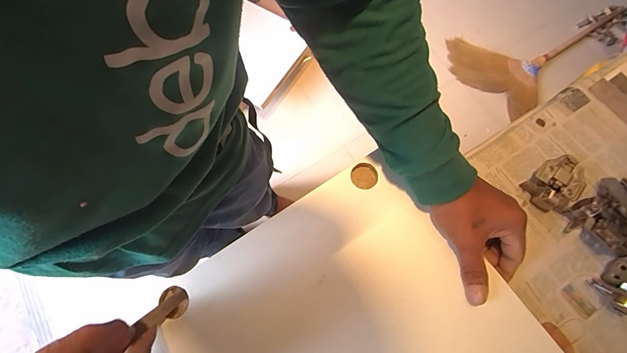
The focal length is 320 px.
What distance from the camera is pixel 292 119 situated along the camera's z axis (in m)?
1.38

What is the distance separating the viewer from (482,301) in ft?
1.10

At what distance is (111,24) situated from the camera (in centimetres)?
16.7

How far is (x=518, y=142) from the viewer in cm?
44.0

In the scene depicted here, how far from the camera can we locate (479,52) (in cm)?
129.4

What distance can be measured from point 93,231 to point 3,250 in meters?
0.06

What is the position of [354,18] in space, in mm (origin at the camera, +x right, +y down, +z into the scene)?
(34, -129, 260)

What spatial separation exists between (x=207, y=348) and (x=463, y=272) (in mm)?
292

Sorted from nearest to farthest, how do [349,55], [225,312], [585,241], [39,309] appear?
[349,55] → [225,312] → [585,241] → [39,309]

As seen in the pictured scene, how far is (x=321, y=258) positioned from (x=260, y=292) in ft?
0.27

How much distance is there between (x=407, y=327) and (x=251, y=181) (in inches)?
11.62

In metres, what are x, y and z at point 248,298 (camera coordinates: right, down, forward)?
(-0.075, 0.142, 0.370)

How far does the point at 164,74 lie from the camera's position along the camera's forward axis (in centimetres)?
21.1

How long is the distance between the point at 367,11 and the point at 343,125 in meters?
1.06

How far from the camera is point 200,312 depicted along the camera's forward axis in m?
0.36

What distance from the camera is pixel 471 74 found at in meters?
1.31

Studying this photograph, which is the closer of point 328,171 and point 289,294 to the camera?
point 289,294

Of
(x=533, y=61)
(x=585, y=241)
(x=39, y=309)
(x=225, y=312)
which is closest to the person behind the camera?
(x=225, y=312)

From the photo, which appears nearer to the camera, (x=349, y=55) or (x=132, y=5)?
(x=132, y=5)

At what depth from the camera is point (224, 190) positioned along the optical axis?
1.367ft

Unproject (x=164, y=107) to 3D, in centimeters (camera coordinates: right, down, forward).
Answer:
(-10.8, -5.0, 23.1)

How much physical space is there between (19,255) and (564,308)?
54.8 cm

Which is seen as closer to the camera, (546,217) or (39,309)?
(546,217)
